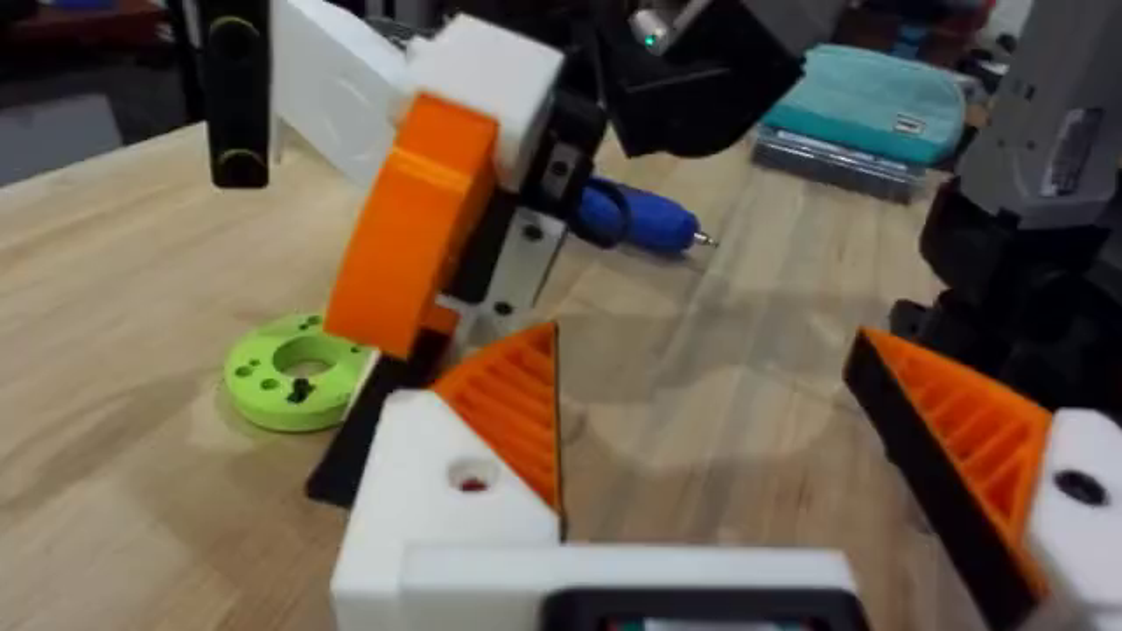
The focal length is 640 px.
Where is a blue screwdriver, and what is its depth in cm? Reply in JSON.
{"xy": [660, 226], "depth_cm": 54.5}
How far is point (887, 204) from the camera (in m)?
0.73
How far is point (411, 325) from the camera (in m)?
0.14
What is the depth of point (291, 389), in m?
0.36
